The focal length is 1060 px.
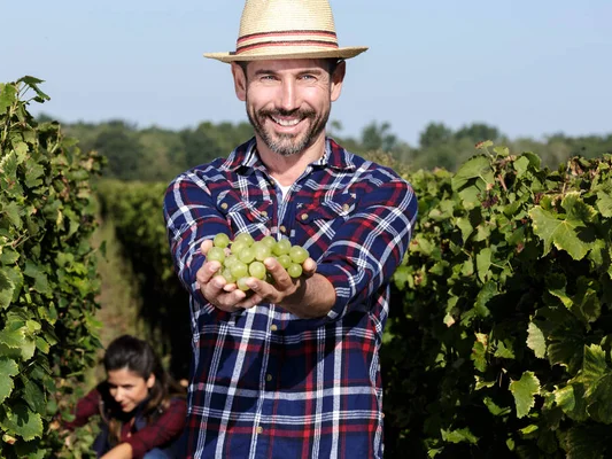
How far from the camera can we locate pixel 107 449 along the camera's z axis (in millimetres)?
6411

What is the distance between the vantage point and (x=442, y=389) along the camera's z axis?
476 cm

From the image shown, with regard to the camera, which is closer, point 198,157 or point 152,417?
point 152,417

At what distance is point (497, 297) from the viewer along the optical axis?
421 centimetres

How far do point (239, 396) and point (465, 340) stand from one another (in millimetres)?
1570

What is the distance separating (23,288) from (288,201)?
1.57 meters

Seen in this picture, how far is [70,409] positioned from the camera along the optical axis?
652 centimetres

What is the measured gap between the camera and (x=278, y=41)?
336 centimetres

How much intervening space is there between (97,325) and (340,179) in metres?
3.50

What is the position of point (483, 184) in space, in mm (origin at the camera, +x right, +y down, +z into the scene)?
(824, -210, 4901)

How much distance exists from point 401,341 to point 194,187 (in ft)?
10.1

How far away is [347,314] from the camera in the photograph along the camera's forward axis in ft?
10.7

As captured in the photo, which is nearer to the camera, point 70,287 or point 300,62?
point 300,62

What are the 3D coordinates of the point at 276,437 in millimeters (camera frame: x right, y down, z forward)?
(-91, 637, 3241)

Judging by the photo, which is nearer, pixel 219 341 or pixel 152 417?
pixel 219 341

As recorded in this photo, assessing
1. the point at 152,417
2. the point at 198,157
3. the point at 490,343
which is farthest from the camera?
the point at 198,157

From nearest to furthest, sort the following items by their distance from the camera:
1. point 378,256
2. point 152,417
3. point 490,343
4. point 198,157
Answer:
1. point 378,256
2. point 490,343
3. point 152,417
4. point 198,157

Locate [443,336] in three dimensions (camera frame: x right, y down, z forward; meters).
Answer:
(0.63, 0.49, 4.82)

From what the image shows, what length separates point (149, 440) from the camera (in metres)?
5.94

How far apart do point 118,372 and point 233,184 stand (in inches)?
122

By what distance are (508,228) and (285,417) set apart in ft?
5.22

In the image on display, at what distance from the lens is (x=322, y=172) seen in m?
3.48

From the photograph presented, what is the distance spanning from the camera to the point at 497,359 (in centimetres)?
418
